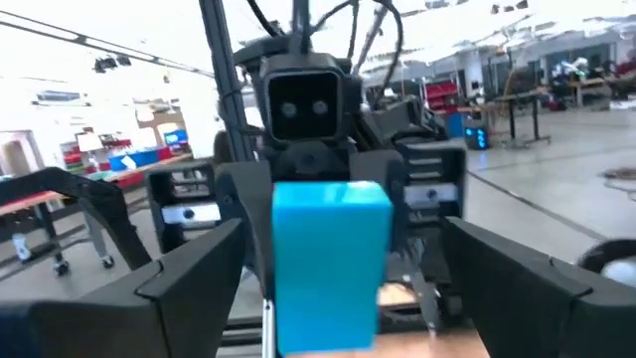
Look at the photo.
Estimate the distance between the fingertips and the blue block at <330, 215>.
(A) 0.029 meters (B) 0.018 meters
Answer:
(B)
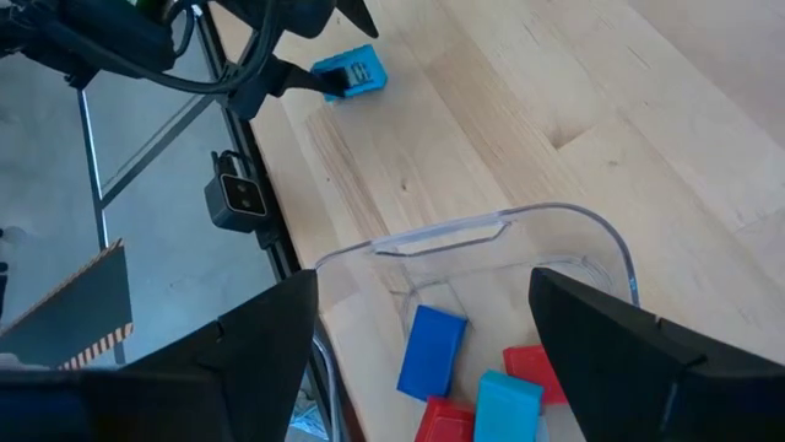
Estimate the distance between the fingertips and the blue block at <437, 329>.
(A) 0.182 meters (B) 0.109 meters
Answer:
(A)
